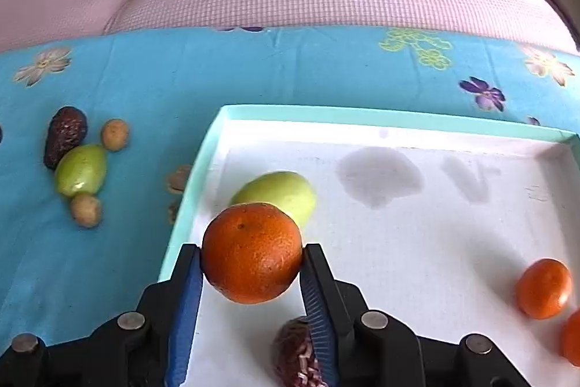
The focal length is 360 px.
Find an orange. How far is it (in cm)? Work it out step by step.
Location: (250, 249)
Endpoints: (201, 253), (301, 253)
Size in pixels = 301 - 201 = 100 px
Physical size ≈ 3.2 cm
Distance = focal length × physical size / size in pixels = 360 × 3.2 / 100 = 11.5 cm
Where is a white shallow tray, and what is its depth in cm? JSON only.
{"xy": [434, 210], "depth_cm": 20.9}
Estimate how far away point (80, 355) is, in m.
0.067
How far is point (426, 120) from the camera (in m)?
0.228
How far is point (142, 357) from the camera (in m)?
0.068
